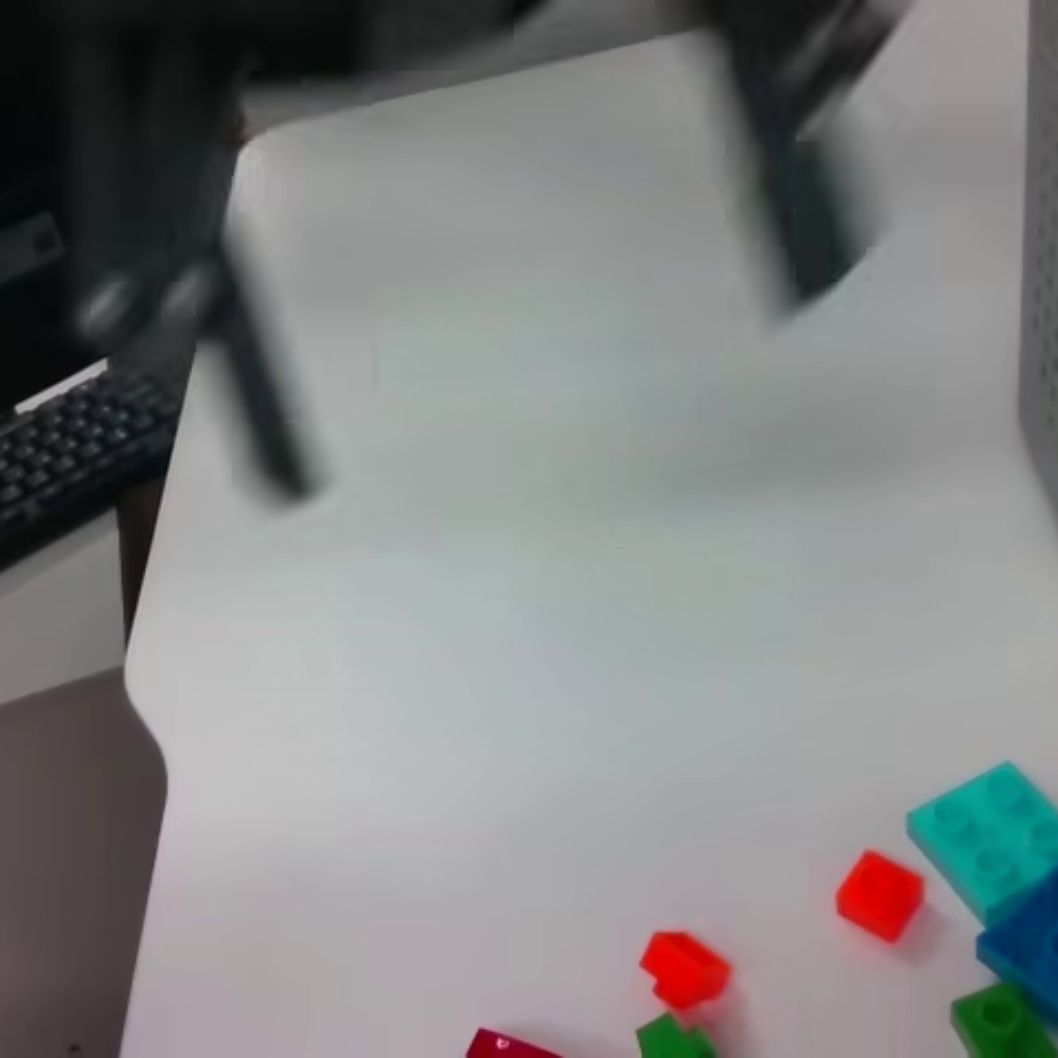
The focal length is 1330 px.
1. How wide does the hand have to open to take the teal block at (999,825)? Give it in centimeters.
3 cm
